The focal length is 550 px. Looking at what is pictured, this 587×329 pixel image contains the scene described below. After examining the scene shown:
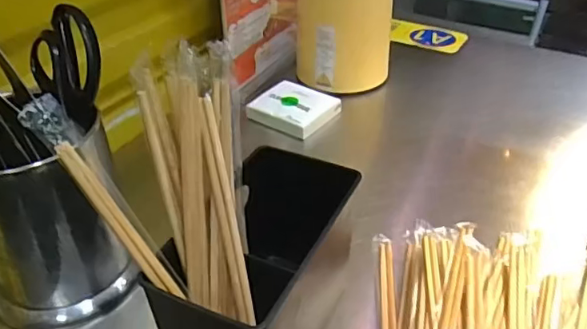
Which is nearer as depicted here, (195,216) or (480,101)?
(195,216)

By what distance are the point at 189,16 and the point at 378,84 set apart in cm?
29.0

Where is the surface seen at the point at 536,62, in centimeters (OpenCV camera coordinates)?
(39.2, -16.5, 88.6)

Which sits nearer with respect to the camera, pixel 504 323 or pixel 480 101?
pixel 504 323

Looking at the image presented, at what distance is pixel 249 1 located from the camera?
767 mm

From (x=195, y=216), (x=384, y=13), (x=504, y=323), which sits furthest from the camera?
(x=384, y=13)

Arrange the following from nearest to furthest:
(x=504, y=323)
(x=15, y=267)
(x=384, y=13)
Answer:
(x=504, y=323) < (x=15, y=267) < (x=384, y=13)

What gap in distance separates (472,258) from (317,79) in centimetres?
40.3

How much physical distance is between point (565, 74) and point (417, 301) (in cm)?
56.8

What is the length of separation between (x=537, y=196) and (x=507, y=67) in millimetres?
303

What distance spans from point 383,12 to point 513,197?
0.325 meters

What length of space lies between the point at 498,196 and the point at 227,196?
14.43 inches

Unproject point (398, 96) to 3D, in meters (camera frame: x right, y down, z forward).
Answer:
(0.171, -0.111, 0.894)

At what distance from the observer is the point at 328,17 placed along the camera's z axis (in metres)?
0.775

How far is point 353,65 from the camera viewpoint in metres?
0.796

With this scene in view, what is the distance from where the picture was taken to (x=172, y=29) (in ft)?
2.398

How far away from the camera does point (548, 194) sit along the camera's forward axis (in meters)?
0.659

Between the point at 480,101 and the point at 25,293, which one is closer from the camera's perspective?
the point at 25,293

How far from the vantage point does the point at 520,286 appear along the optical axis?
1.478 ft

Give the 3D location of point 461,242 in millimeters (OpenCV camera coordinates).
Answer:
(150, 70, 492)

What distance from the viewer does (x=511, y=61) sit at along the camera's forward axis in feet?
2.951

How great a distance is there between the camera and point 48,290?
501 millimetres

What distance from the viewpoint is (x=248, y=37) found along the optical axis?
79.3 centimetres
